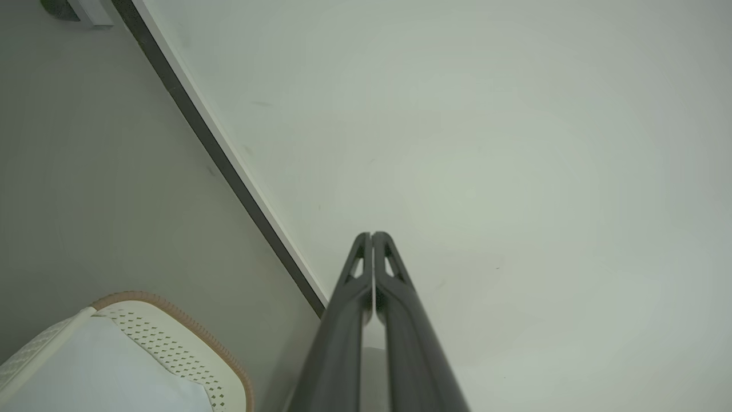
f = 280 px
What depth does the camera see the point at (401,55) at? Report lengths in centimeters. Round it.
54 centimeters
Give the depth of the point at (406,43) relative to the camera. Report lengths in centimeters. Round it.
53 centimeters
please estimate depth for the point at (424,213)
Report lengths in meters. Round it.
0.72 meters
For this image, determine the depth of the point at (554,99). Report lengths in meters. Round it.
0.55 meters
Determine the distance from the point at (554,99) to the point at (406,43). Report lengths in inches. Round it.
12 inches
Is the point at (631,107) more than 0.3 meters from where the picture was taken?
yes
